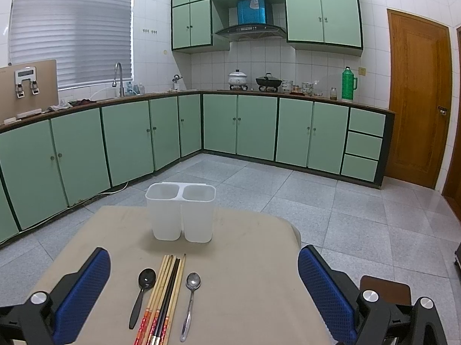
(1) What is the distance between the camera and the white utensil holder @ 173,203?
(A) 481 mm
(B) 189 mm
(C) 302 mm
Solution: (A)
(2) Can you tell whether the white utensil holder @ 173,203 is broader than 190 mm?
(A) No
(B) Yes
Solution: (A)
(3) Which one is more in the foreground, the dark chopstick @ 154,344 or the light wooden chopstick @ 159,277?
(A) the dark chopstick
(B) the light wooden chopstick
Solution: (A)
